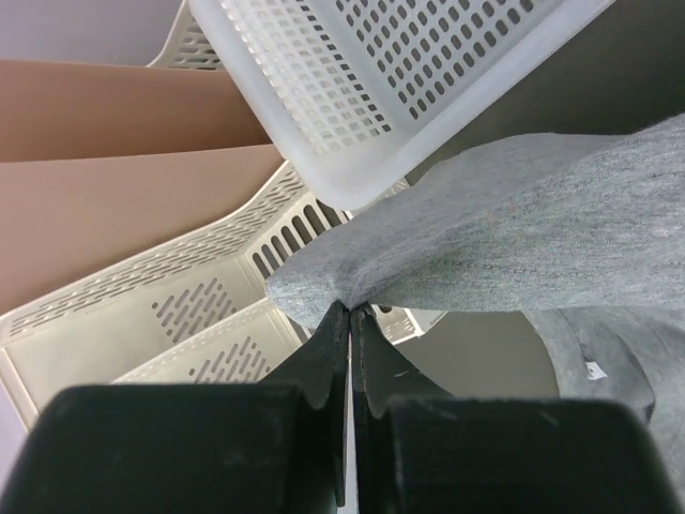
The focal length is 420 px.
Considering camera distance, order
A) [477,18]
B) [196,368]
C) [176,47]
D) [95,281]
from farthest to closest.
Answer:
[196,368], [176,47], [95,281], [477,18]

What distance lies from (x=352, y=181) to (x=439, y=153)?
0.095m

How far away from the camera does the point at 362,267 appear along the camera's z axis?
152mm

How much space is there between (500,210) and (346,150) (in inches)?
6.25

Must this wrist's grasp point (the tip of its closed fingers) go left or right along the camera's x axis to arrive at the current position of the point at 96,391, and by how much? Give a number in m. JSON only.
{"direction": "left", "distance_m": 0.022}

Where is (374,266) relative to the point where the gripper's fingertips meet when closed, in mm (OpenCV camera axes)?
(8, -16, 1)

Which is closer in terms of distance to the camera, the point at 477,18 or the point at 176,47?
the point at 477,18

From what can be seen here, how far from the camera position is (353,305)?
0.138m

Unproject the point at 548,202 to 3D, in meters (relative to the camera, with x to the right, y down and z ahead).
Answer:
(0.083, -0.023, 0.173)

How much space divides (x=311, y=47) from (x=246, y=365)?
335 mm

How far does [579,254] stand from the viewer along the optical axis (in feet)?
0.596

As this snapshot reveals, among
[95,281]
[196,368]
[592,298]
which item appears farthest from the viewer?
[196,368]

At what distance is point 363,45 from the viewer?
0.340 m

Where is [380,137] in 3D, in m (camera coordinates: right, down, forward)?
(0.025, -0.094, 0.326)

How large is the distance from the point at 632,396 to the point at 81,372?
452 millimetres

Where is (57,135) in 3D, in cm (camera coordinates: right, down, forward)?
(-15.3, -6.4, 21.7)

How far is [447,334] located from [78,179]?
1.026 feet

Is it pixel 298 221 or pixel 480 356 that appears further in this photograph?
pixel 298 221

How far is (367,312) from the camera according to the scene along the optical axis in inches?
5.21

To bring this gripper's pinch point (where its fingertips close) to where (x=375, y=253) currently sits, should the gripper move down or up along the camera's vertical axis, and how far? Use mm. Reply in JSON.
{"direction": "up", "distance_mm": 21}

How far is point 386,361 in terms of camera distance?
9.1cm

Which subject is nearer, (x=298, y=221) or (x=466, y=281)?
(x=466, y=281)

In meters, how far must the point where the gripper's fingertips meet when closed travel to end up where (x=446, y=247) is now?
0.050

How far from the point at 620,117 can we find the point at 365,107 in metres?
0.175

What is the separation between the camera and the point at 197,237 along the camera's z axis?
0.377m

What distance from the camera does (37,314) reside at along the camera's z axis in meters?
0.328

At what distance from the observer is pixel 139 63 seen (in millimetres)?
415
